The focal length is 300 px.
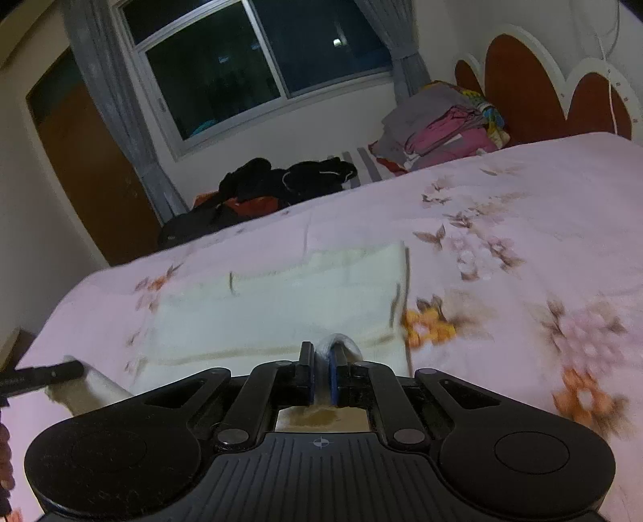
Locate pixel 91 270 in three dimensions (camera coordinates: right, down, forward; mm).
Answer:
(-2192, -76, 2279)

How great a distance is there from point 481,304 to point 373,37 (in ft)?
6.50

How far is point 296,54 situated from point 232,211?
1.21 meters

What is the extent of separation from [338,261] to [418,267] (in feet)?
0.36

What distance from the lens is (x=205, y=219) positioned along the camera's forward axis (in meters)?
1.27

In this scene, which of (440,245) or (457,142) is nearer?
(440,245)

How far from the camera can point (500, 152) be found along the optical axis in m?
0.54

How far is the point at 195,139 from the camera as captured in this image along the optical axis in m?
1.84

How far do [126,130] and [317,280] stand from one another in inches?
79.63

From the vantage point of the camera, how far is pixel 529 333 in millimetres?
236

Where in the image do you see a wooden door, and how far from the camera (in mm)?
[93,169], 1836 mm

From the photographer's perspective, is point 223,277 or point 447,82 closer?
point 223,277

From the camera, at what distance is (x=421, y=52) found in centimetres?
144.0

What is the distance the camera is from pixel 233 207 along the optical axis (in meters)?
1.32

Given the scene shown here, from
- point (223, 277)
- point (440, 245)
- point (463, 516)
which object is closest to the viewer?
point (463, 516)

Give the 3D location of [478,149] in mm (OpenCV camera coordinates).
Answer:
(702, -567, 1100)

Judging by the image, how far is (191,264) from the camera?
574 millimetres

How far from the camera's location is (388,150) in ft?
4.97
